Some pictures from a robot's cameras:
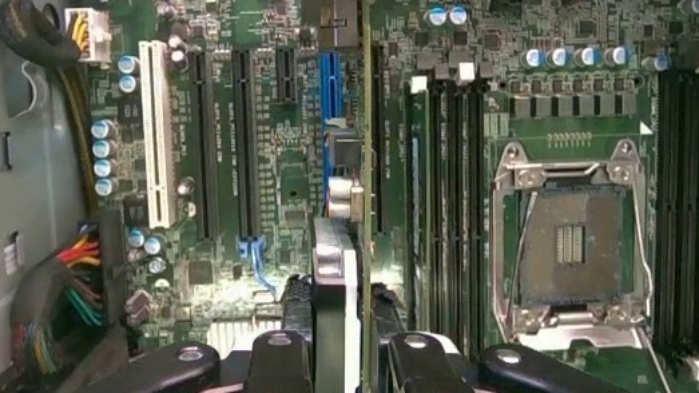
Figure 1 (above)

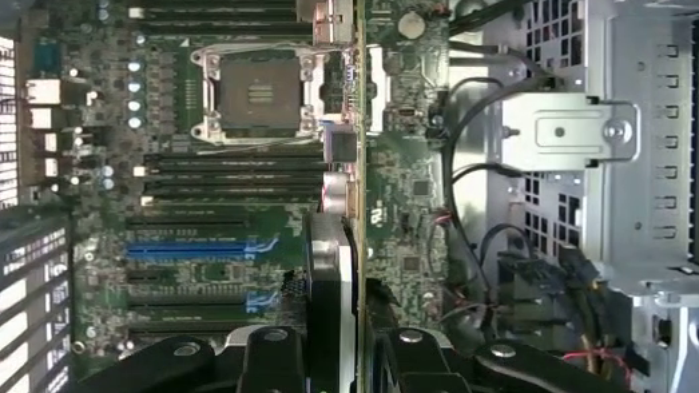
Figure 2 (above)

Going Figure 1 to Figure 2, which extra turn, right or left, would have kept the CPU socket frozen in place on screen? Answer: Left.
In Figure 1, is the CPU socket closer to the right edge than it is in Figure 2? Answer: Yes.
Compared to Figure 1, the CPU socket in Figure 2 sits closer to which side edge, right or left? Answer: Left.
